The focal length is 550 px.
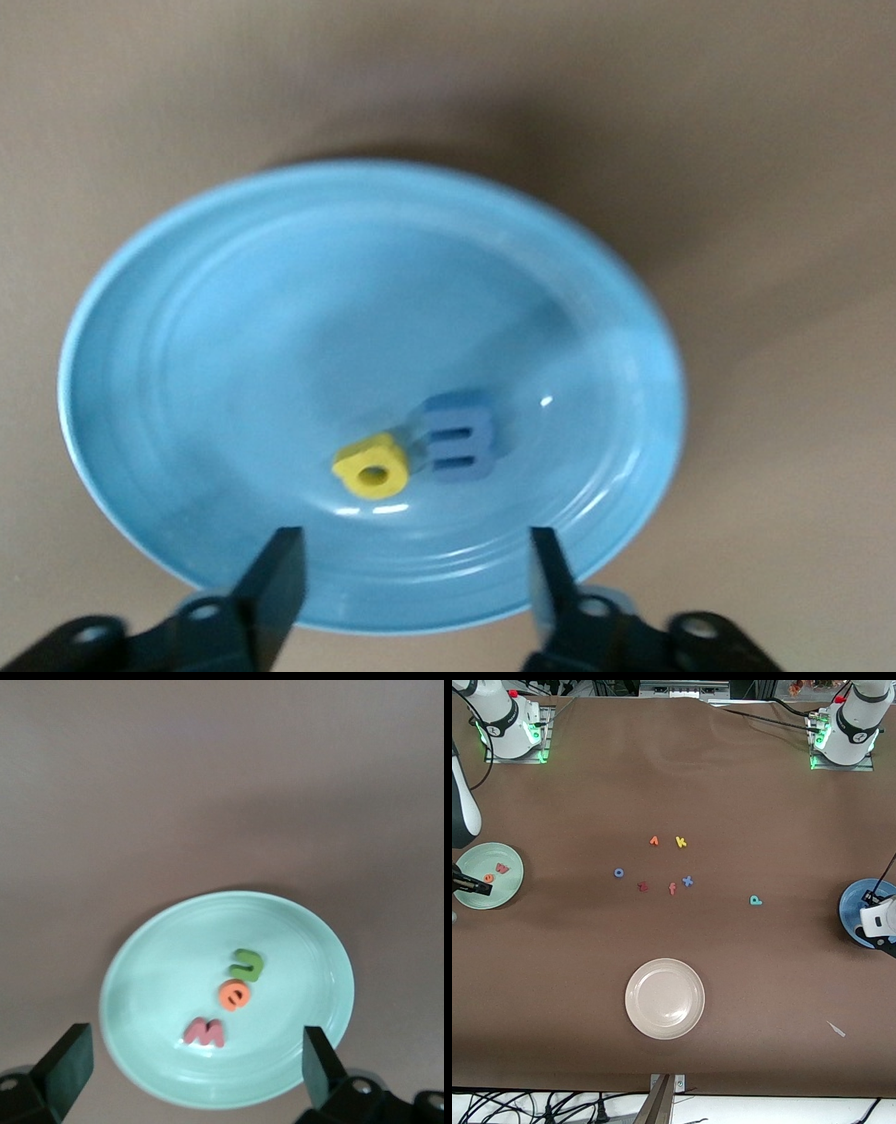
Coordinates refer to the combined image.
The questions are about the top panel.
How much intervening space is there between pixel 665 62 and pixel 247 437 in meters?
0.178

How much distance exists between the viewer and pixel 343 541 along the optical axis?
225mm

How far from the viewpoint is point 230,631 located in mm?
103

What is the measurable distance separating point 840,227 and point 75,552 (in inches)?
12.50

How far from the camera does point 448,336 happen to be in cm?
17.9

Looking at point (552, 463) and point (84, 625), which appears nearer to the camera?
point (84, 625)

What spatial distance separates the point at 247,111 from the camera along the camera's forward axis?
0.148m

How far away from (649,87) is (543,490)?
0.142m

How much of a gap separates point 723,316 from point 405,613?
0.173 meters

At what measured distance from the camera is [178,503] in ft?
0.660

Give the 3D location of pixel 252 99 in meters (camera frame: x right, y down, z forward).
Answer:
(-0.052, -0.063, 0.146)

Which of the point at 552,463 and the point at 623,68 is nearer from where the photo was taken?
the point at 623,68

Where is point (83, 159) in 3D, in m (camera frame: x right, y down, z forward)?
(-0.102, -0.049, 0.153)

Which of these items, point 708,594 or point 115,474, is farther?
point 708,594

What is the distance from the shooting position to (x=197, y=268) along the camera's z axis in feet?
0.526

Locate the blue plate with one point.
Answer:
(277, 324)

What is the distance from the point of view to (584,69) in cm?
14.4

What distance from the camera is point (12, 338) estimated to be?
181mm
